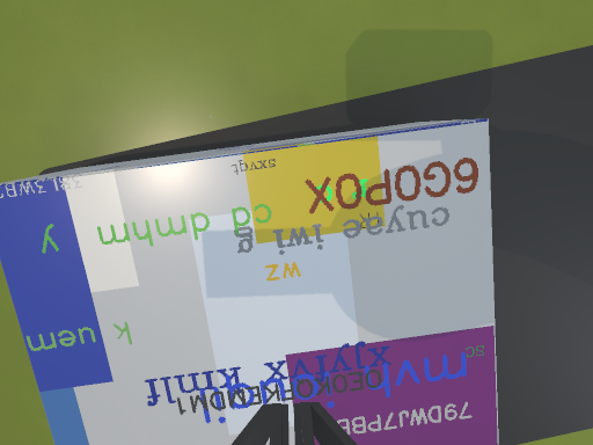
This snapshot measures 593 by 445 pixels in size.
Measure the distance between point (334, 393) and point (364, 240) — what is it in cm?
5.8

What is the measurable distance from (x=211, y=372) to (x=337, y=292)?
5.3 cm

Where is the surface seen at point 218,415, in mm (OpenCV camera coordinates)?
(-28, 70, 154)

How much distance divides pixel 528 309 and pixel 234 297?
168 mm

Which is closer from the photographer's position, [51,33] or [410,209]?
[410,209]

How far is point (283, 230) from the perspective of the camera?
140 millimetres

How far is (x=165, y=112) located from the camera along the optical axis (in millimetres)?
200

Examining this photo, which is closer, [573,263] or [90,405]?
[90,405]

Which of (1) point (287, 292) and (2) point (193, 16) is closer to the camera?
(1) point (287, 292)

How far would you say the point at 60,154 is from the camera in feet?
0.663

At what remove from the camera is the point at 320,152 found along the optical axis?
0.443 feet

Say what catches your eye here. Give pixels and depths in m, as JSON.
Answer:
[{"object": "box", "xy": [263, 289], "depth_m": 0.144}]

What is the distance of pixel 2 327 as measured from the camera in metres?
0.219

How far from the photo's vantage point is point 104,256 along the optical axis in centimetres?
13.9

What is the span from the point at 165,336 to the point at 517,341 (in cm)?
18.7

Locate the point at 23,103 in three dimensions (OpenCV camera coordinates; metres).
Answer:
(-0.126, -0.055, 0.197)

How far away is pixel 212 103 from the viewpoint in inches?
7.87

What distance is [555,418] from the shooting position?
0.243 metres
